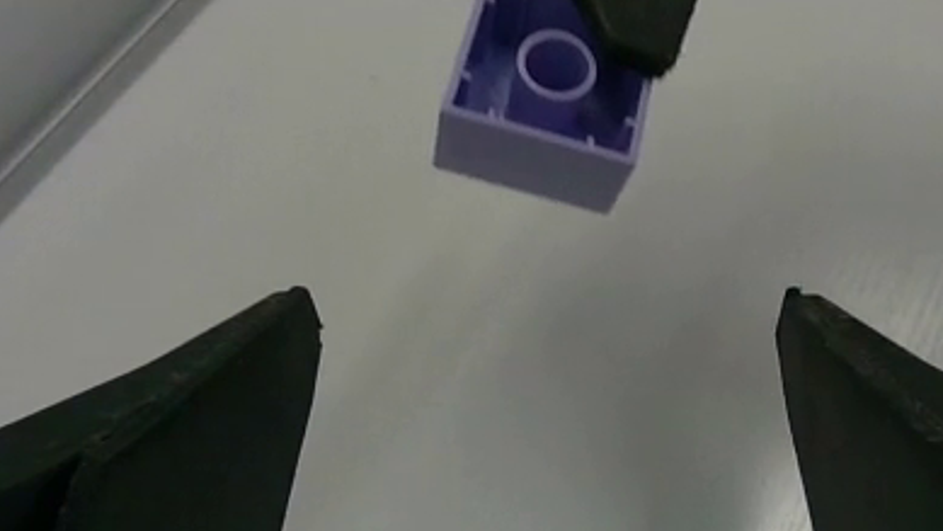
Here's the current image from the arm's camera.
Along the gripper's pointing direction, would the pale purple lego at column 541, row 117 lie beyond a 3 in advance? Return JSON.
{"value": false}
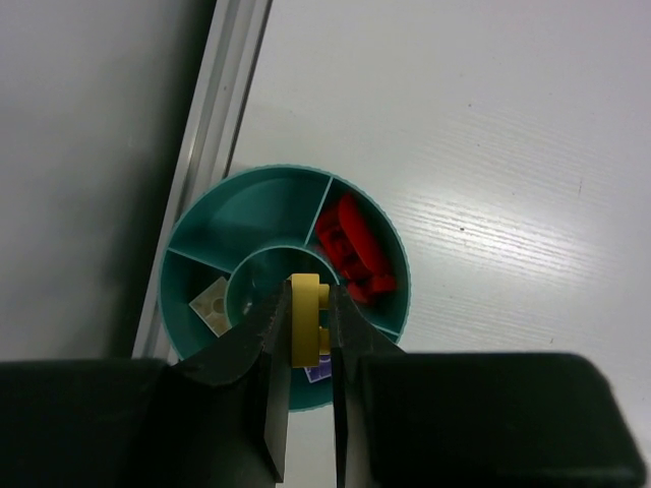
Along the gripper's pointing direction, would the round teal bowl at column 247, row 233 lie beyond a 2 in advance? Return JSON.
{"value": true}
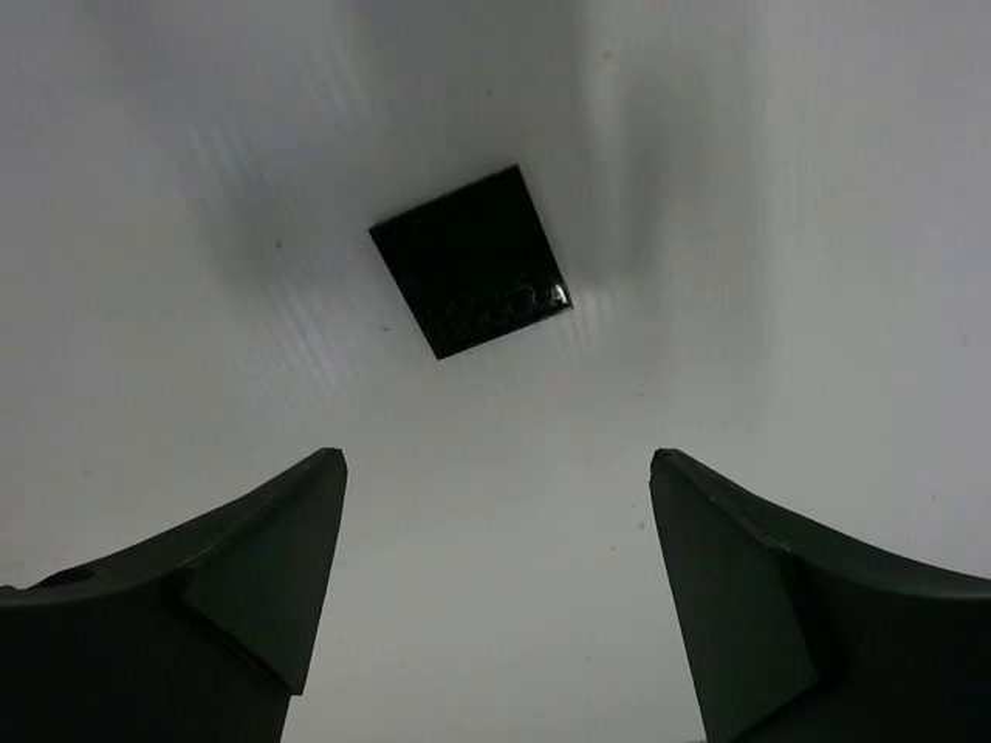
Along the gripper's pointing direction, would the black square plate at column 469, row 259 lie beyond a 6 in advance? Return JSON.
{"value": false}
